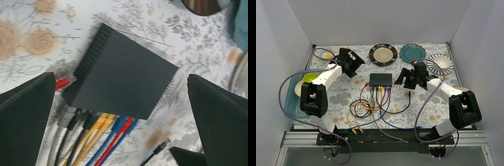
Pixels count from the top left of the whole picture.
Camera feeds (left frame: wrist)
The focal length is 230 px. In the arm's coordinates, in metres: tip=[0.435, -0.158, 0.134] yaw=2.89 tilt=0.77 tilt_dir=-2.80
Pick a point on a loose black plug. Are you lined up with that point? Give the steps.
Loose black plug: pixel (161, 144)
Spot straight below the gripper: (50, 28)
Offset right in the picture ≈ 0.184 m
Offset up in the picture ≈ -0.291 m
Picture right, in the arm's axes = (cos(yaw), sin(yaw)) = (cos(2.89), sin(2.89)) = (-0.969, 0.249)
Picture up, in the arm's axes = (-sin(yaw), cos(yaw)) = (-0.249, -0.969)
Move = offset right × picture right + offset up × picture up = 0.184 × (-0.969, 0.249) + (-0.291) × (-0.249, -0.969) = (-0.106, 0.328) m
Goal = tip + move = (0.435, -0.158) + (-0.106, 0.328) = (0.329, 0.170) m
Length of the move = √((-0.106)² + 0.328²) = 0.345 m
Lined up (within 0.02 m)? 0.345 ≥ 0.02, so no
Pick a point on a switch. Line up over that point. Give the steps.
Switch: pixel (121, 77)
Spot straight below the gripper: (50, 28)
Offset right in the picture ≈ 0.070 m
Offset up in the picture ≈ -0.075 m
Picture right, in the arm's axes = (cos(yaw), sin(yaw)) = (cos(2.89), sin(2.89)) = (-0.969, 0.249)
Picture up, in the arm's axes = (-sin(yaw), cos(yaw)) = (-0.249, -0.969)
Move = offset right × picture right + offset up × picture up = 0.070 × (-0.969, 0.249) + (-0.075) × (-0.249, -0.969) = (-0.049, 0.090) m
Goal = tip + move = (0.435, -0.158) + (-0.049, 0.090) = (0.386, -0.068) m
Length of the move = √((-0.049)² + 0.090²) = 0.102 m
Lined up before moving (within 0.02 m)? 0.102 ≥ 0.02, so no
